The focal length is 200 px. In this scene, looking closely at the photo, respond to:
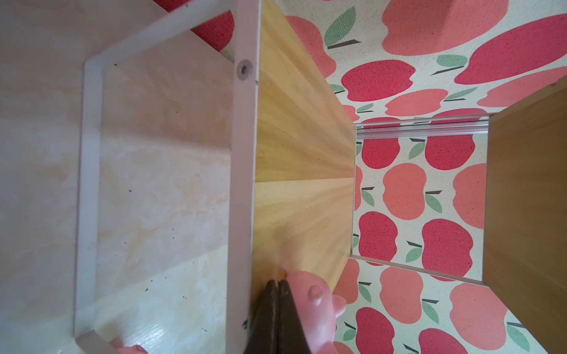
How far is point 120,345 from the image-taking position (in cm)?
18.4

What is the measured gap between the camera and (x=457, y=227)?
26.43 inches

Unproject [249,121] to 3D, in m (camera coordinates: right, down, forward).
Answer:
(-0.014, -0.021, 0.082)

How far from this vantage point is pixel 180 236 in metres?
0.235

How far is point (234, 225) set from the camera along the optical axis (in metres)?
0.084

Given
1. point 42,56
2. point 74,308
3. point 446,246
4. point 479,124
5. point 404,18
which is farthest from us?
point 446,246

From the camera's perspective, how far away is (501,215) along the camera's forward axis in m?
0.238

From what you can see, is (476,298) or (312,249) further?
(476,298)

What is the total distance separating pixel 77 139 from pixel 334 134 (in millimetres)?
217

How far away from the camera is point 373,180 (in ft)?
2.563

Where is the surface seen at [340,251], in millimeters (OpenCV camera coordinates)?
(70, 87, 257)

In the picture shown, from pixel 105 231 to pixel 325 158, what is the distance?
0.198 m

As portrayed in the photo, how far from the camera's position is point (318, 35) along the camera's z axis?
275mm

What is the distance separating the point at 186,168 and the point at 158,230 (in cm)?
7.0

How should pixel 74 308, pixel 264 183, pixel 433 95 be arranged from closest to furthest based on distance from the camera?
pixel 264 183, pixel 74 308, pixel 433 95

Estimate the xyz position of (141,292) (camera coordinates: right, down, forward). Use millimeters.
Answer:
(-141, 107, 198)

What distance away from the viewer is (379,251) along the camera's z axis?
2.525 feet

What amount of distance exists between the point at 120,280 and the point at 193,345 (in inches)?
5.54

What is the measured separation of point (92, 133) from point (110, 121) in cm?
1.7

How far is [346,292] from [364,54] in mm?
803

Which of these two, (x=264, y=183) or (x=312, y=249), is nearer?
(x=264, y=183)

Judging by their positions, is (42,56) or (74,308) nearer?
(42,56)

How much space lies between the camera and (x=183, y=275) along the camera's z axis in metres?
0.240
